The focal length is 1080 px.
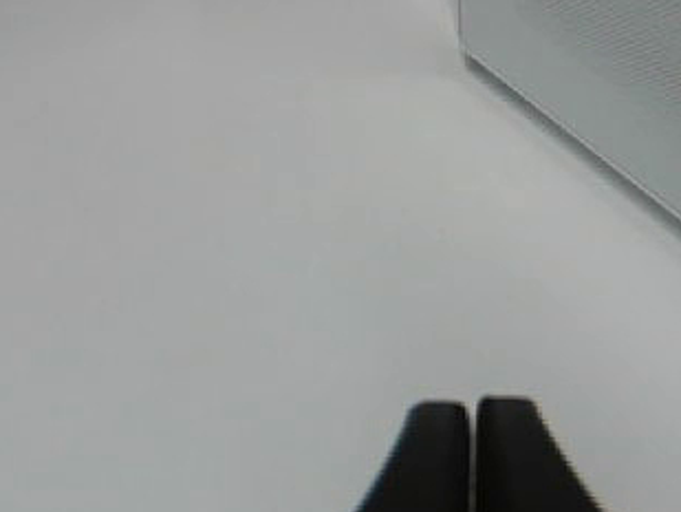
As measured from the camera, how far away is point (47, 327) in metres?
0.472

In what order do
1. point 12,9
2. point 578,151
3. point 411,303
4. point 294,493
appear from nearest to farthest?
point 294,493 < point 411,303 < point 578,151 < point 12,9

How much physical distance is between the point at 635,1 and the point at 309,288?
0.587 ft

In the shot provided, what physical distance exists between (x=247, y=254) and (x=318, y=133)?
7.9 cm

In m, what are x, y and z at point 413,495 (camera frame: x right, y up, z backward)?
(0.006, -0.021, -0.095)

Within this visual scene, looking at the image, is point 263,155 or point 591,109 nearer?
point 591,109

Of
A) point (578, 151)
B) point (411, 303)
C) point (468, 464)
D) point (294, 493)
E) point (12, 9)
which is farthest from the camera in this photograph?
point (12, 9)

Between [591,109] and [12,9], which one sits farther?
[12,9]

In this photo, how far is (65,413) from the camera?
0.444 m

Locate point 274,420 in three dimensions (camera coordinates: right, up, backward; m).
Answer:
(-0.025, -0.063, -0.427)

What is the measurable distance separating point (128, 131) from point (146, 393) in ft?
0.510

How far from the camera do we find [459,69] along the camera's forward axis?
54.3 cm

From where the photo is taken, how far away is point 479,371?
0.428m

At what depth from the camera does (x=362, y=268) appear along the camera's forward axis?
1.539 feet

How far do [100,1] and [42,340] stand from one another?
0.754 ft

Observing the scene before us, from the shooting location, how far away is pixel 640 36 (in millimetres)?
410

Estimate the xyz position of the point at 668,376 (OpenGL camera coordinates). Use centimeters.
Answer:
(12.7, -4.7, -41.3)

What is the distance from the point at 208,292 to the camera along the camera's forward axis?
47.2cm

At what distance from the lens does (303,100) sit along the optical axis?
1.782 feet

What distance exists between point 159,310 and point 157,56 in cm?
17.0

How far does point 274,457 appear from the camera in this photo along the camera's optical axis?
16.42 inches

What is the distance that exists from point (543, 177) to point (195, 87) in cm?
18.7

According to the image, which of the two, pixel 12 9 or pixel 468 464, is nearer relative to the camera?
pixel 468 464
